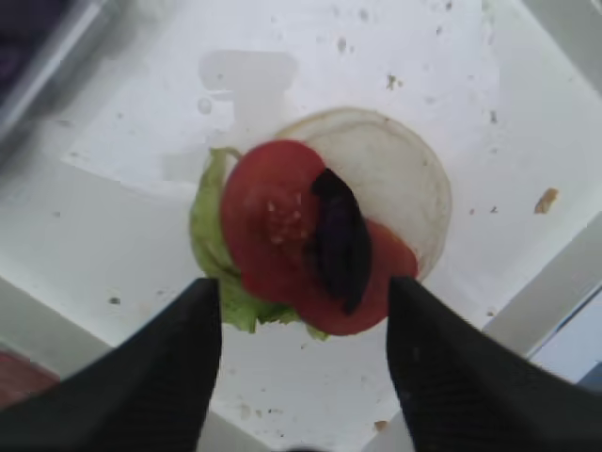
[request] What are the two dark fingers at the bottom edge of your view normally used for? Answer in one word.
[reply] Grasping
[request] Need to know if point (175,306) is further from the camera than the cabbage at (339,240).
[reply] no
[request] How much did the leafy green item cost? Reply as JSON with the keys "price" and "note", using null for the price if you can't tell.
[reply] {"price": null, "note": "The price can't be told from the photo."}
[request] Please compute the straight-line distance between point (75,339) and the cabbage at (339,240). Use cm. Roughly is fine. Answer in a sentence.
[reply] The estimated distance from the cabbage at (339,240) to point (75,339) is 13 centimetres.
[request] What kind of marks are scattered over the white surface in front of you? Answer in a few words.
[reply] Small brownish specks and stains
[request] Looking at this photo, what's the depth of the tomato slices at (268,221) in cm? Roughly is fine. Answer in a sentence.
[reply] From the look of it, the tomato slices at (268,221) are 18 centimetres from the camera.
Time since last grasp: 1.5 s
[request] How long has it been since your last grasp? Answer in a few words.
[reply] 1.5 seconds
